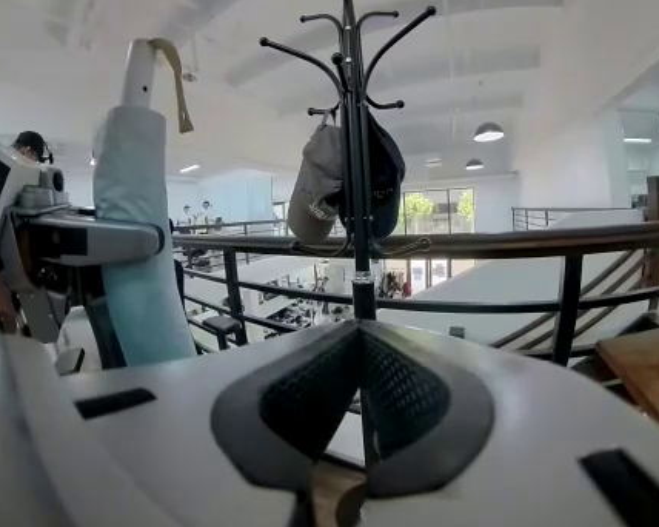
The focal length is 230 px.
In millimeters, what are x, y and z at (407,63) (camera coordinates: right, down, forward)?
(1235, -3255, 2806)

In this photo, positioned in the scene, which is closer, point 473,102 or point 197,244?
point 197,244

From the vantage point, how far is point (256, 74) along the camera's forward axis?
315.8 centimetres

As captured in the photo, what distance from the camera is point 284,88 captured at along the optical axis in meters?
3.63

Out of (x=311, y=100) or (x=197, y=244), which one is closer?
(x=197, y=244)

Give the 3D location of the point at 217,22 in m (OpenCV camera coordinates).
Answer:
(-1.611, -3.001, 1.918)

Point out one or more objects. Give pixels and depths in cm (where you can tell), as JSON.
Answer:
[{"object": "umbrella", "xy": [131, 167]}, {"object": "black coat stand", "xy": [354, 104], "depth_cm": 40.4}, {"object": "black railing", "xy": [558, 241], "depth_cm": 49.1}, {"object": "grey cap", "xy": [327, 188], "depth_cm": 45.1}]

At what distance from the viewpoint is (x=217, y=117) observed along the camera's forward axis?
4.10 metres

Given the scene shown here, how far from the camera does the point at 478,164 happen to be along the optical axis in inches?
181.92

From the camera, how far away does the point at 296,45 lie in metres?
2.55

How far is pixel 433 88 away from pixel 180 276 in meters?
4.85

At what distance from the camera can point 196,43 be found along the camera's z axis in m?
2.23

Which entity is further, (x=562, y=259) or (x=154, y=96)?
(x=154, y=96)

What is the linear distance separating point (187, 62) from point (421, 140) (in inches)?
205.14

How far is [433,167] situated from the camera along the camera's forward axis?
525.5 cm

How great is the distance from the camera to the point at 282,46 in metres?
0.37

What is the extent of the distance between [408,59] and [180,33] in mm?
3505

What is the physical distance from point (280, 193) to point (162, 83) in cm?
362.7
